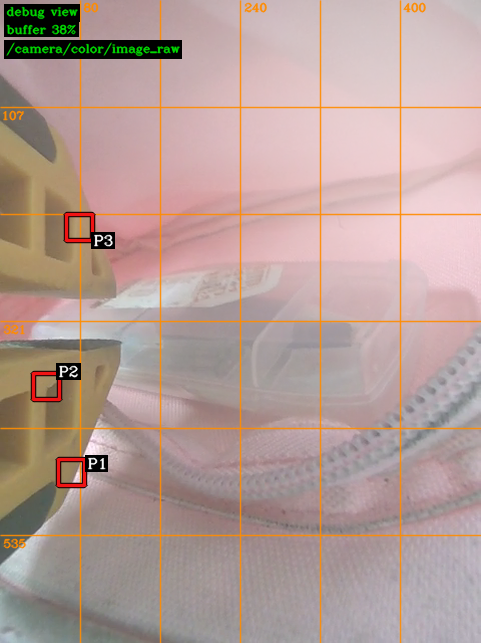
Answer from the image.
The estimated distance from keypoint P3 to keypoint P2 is 2.9 centimeters.
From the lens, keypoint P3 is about 7.2 centimeters away.
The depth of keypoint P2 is 6.1 centimeters.
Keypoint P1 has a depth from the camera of 6.8 centimeters.
